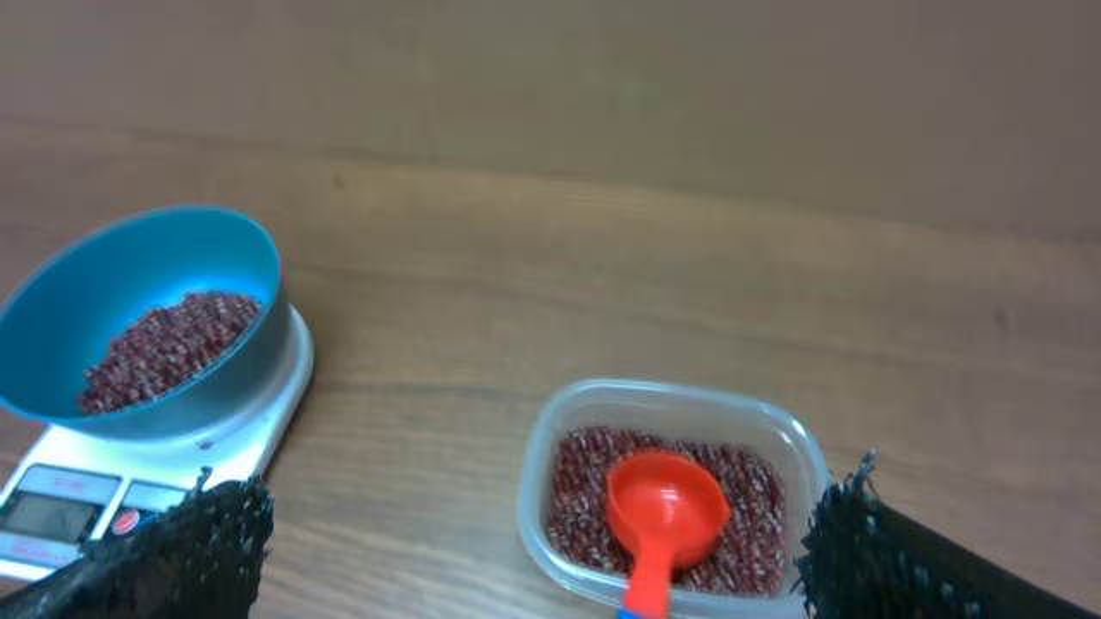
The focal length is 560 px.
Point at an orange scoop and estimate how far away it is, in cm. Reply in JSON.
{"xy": [666, 501], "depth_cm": 32.9}
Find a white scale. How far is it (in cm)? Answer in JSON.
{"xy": [93, 484], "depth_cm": 35.8}
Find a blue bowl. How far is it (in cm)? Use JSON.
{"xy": [193, 248], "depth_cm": 41.4}
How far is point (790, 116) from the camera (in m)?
0.472
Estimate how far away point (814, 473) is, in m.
0.298
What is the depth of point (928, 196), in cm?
50.1
